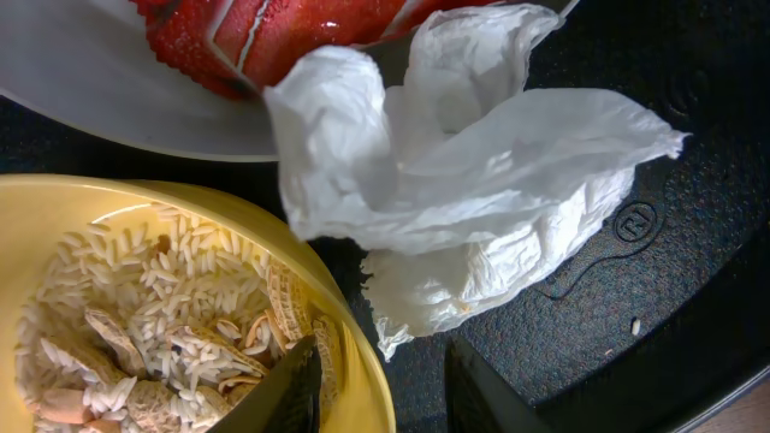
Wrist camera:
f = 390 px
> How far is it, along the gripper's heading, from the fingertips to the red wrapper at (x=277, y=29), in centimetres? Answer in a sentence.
Measured along the approach axis, the fingertips are short of the red wrapper at (x=277, y=29) by 2.2 cm.
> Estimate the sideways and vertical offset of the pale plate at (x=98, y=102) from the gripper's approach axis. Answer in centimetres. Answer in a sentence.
Aligning the claw with the pale plate at (x=98, y=102) in the gripper's own frame takes 6.5 cm left and 5.7 cm up.
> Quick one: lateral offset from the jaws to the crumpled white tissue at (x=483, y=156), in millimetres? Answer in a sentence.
Seen from the wrist camera, the crumpled white tissue at (x=483, y=156) is offset from the fingertips by 17 mm right.
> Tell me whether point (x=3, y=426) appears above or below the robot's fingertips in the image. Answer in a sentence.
Point (x=3, y=426) appears below the robot's fingertips in the image.
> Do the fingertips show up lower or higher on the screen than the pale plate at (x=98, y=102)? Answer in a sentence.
In the image, the fingertips appear lower than the pale plate at (x=98, y=102).
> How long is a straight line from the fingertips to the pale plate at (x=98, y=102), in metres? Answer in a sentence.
Measured from the fingertips, the pale plate at (x=98, y=102) is 0.089 m away.
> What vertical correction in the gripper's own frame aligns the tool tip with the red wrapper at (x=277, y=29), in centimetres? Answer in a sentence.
The TCP, moving up or down in gripper coordinates to center on the red wrapper at (x=277, y=29), needs to go 7.2 cm up.
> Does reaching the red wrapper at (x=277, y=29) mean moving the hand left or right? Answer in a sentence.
To bring the tool in line with the red wrapper at (x=277, y=29), nudge it left.
